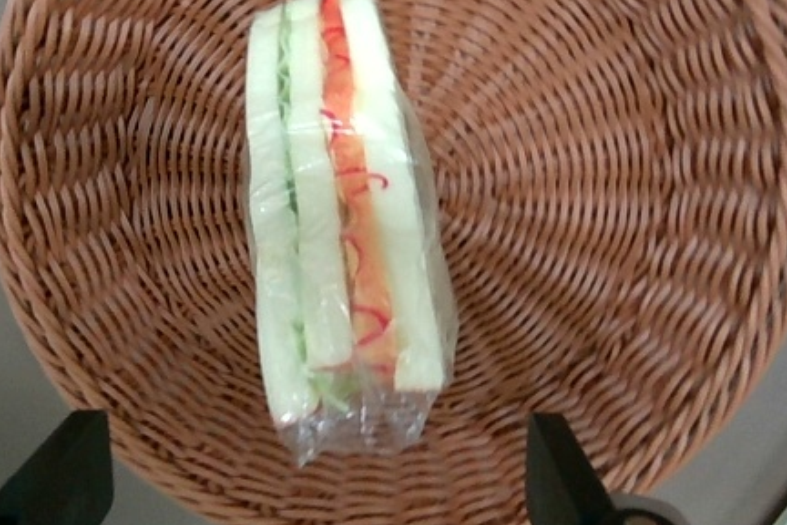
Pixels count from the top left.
Tell me if the basket @ 607,115 is further right than the fingers. True or false?
true

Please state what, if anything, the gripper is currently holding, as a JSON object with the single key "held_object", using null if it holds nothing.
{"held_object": null}

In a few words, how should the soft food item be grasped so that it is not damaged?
Gently by its sides, without squeezing.

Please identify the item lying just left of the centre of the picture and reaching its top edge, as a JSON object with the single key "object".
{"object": "wrapped sandwich"}

